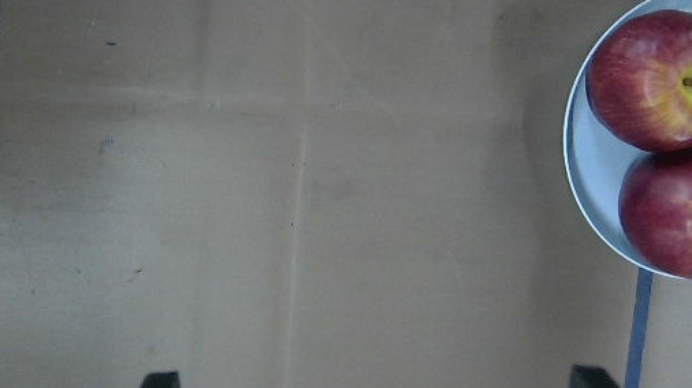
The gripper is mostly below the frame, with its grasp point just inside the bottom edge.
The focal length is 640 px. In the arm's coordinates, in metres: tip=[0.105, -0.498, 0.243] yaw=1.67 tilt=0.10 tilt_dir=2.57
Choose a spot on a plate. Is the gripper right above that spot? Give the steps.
Plate: at (599, 159)
Going straight down, the gripper lands at: (323, 238)
Offset right in the image: about 0.176 m
Offset up in the image: about 0.047 m
Image right, in the arm's axes = (cos(yaw), sin(yaw)) = (cos(1.67), sin(1.67)) = (-0.099, 0.995)
Image up, in the arm's axes = (-sin(yaw), cos(yaw)) = (-0.995, -0.099)
Move = offset right * image right + offset up * image up = 0.176 * (-0.099, 0.995) + 0.047 * (-0.995, -0.099) = (-0.064, 0.170) m
Goal = tip + move = (0.105, -0.498) + (-0.064, 0.170) = (0.041, -0.328) m
Distance to move = sqrt((-0.064)^2 + 0.170^2) = 0.182 m
Lined up (within 0.02 m)? 0.182 >= 0.02, so no
